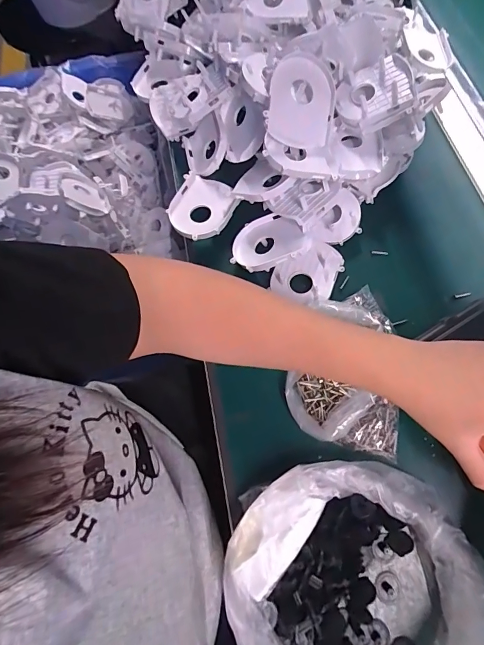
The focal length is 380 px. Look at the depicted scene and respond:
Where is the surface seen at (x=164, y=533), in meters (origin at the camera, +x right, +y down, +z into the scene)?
(-0.049, 0.148, 0.305)

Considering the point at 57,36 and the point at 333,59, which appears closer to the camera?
the point at 333,59

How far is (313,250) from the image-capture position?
39.6 centimetres

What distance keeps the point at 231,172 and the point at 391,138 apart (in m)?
0.186

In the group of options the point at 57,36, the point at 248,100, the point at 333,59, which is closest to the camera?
the point at 333,59

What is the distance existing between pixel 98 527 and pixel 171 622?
0.079m

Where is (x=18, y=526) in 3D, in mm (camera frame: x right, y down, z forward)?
(-101, 94, 213)

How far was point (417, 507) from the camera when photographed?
29.7 cm

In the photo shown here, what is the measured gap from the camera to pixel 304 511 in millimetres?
300

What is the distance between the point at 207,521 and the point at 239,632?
9.9cm

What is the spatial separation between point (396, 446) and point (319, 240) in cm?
21.4

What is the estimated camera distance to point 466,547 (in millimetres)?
290

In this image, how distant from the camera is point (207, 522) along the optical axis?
0.390 m

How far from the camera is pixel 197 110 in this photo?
423 mm

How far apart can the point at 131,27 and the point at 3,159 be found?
0.302 m

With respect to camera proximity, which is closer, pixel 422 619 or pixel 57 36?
pixel 422 619

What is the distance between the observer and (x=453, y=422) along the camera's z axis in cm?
25.2

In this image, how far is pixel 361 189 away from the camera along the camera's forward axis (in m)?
0.388

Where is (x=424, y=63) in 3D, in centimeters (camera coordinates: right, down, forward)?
(22.8, -31.9, 40.4)

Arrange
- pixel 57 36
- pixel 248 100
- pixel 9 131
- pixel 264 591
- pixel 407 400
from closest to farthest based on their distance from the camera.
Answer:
pixel 407 400 → pixel 264 591 → pixel 248 100 → pixel 9 131 → pixel 57 36

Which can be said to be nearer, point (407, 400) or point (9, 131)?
point (407, 400)

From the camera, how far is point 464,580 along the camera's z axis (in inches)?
10.82
